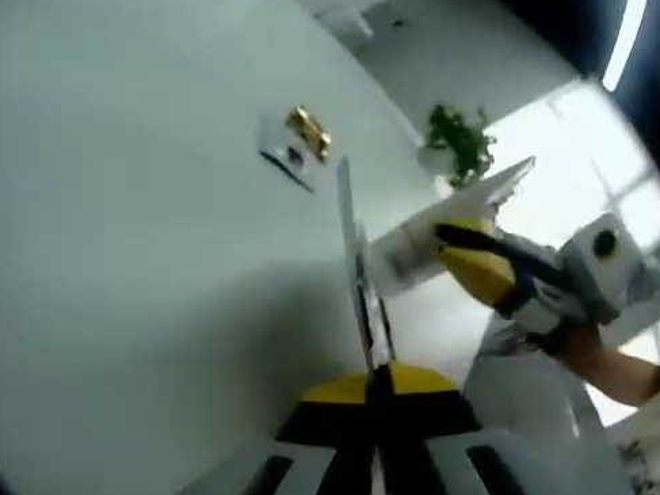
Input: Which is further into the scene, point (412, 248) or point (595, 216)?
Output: Point (595, 216)
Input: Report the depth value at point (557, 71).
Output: 174.5 cm
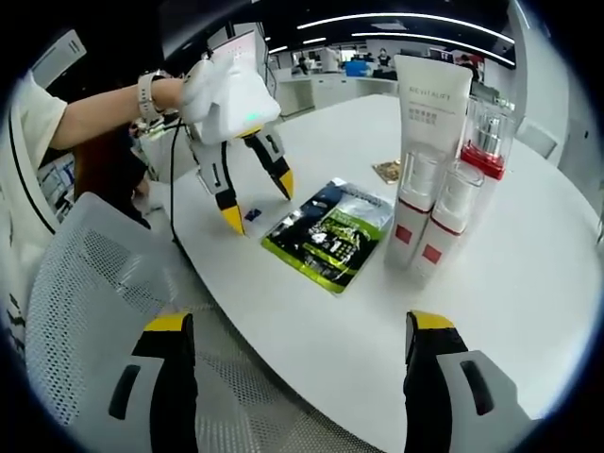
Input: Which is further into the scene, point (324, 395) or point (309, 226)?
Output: Point (309, 226)
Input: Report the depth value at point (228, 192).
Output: 21.5 cm
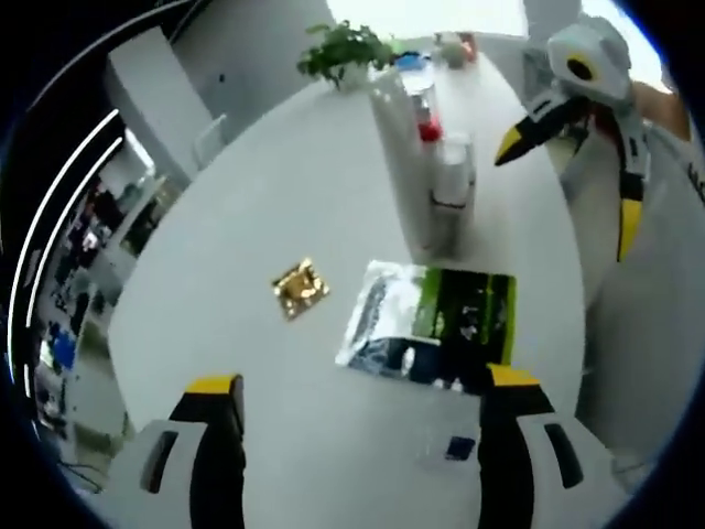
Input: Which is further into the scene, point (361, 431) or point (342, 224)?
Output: Point (342, 224)
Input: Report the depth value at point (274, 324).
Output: 26.1 cm
